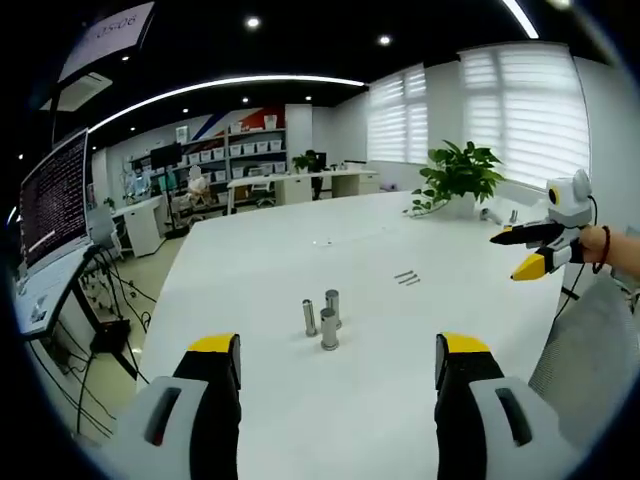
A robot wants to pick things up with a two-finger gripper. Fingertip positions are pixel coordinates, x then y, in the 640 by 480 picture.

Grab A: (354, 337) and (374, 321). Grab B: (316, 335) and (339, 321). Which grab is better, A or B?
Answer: B

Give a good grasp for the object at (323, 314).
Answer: [[313, 329], [343, 328]]

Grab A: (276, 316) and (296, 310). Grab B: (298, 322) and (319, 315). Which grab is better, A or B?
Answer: B

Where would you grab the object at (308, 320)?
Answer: [[297, 319], [320, 316]]

